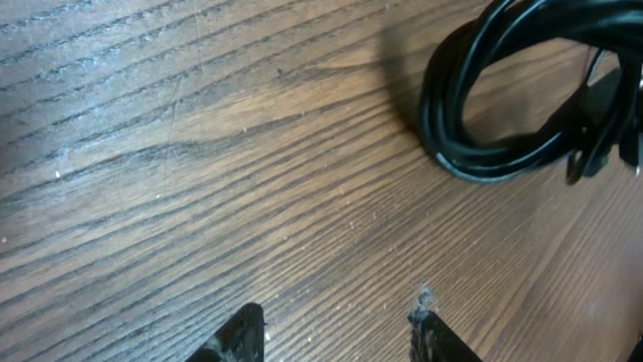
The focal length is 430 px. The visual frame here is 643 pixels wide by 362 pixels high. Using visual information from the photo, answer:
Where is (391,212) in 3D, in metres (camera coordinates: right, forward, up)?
(0.031, 0.191, -0.014)

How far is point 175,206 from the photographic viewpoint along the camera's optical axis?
13.4cm

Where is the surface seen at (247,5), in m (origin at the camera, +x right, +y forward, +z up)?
(-0.024, 0.142, 0.057)

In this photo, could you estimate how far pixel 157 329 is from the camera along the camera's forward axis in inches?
5.30

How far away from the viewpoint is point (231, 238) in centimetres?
14.6

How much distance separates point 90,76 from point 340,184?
0.304 feet

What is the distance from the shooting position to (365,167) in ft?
0.588

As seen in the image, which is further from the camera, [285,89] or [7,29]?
[285,89]

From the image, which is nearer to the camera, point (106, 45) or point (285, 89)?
point (106, 45)

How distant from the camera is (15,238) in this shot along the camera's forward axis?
0.365ft

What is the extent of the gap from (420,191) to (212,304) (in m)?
0.107

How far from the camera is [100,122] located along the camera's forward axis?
0.393ft

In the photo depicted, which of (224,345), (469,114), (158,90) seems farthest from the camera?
(469,114)

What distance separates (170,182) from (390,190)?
95 mm

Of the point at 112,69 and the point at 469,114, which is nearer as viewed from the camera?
the point at 112,69

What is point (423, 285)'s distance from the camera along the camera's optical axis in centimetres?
20.9

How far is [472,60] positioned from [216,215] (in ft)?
0.381

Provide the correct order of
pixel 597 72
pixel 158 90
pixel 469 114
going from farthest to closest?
pixel 597 72 → pixel 469 114 → pixel 158 90

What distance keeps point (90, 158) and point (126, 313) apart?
46 millimetres

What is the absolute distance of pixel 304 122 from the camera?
0.159 metres

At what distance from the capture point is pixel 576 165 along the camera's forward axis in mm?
219

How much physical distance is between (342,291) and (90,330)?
3.59 inches

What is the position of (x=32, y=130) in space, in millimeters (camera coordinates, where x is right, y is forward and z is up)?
(-72, 111, 13)
